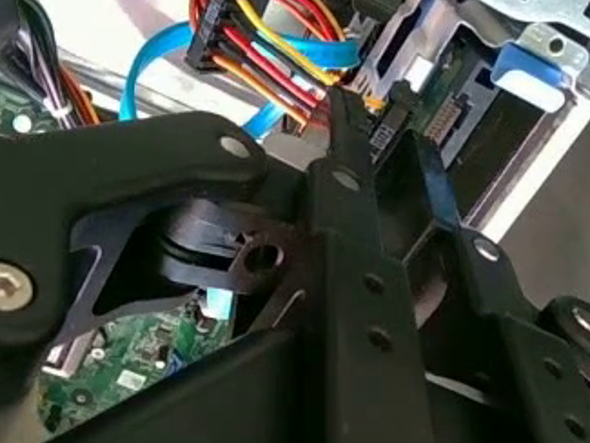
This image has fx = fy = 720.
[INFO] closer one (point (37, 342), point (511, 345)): point (37, 342)
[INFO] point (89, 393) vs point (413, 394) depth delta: 0.321 m
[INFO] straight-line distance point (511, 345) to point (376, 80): 0.121 m
